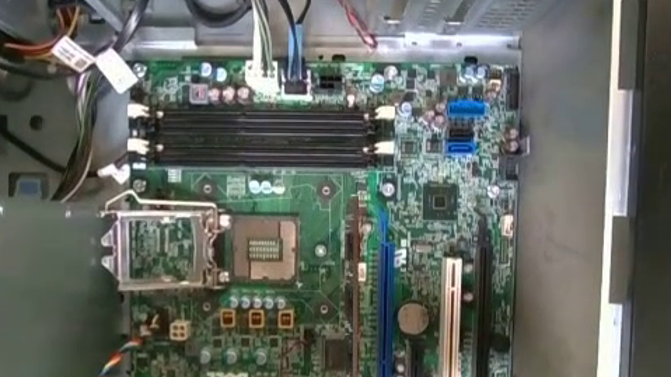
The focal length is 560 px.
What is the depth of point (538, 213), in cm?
32.0
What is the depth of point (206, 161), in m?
0.345
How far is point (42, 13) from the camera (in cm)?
32.7
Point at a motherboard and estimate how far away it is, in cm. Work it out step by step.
Pixel: (315, 241)
Edge pixels: (116, 240), (512, 257)
Size in the image = √((512 - 116)² + (257 - 240)²) = 396 px
Real size ≈ 24.5 cm
Distance = focal length × real size / size in the image = 560 × 24.5 / 396 = 34.6 cm
